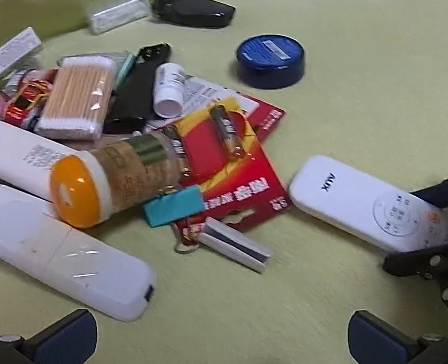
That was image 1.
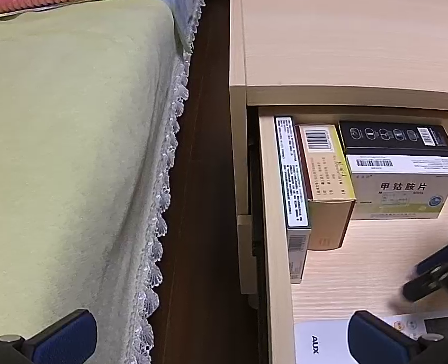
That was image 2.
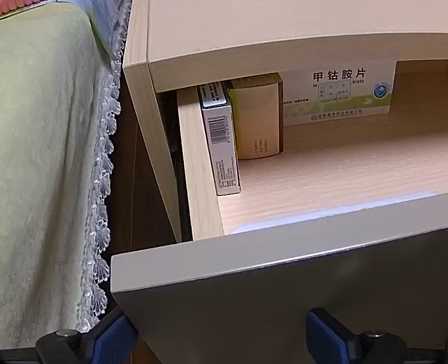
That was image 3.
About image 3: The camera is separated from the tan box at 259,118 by 31.1 cm.
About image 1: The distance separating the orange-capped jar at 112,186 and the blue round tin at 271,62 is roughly 20.0 cm.
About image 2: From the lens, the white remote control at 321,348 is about 29.8 cm away.
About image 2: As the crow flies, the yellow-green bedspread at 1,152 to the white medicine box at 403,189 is 45.1 cm.
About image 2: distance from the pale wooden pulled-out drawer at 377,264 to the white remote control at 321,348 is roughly 11.5 cm
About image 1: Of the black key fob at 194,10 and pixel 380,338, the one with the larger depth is the black key fob at 194,10.
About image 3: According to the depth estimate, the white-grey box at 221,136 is 26.6 cm from the camera.
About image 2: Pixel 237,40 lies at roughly 44.0 cm from the camera.
